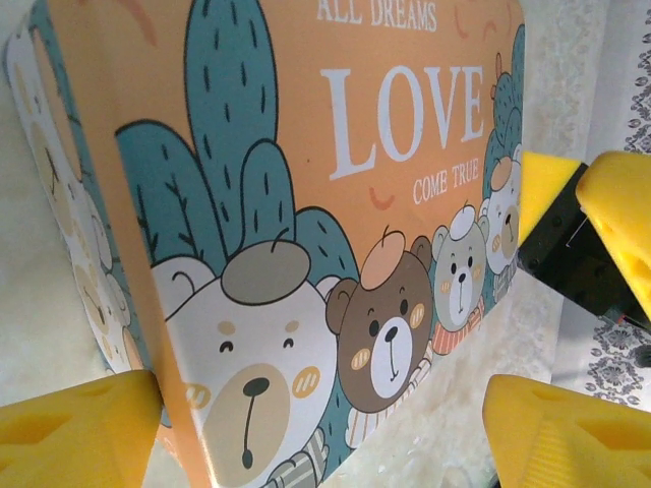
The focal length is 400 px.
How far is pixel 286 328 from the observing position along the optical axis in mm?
88

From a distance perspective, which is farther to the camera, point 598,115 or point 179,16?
point 598,115

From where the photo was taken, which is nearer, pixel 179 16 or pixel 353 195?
pixel 179 16

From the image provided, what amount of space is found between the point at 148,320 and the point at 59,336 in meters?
0.067

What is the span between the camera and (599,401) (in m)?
0.077

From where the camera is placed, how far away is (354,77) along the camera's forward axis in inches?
3.65

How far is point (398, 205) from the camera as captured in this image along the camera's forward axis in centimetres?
11.4

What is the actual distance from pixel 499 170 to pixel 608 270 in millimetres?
78

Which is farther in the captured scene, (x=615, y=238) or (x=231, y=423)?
(x=615, y=238)

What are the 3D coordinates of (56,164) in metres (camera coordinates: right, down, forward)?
(-0.061, -0.019, 0.092)

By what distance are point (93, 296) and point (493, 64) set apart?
153 mm

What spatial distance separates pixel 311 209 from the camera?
0.089 metres

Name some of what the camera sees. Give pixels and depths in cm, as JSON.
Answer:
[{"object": "tin", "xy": [305, 202], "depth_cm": 8.8}]

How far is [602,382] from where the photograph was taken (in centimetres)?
63.0

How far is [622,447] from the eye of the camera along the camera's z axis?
6.6 centimetres

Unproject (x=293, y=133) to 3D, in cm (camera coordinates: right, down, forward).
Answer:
(-0.5, -2.3, 8.2)

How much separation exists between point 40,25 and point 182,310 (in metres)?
0.057

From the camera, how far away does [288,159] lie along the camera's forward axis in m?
0.082
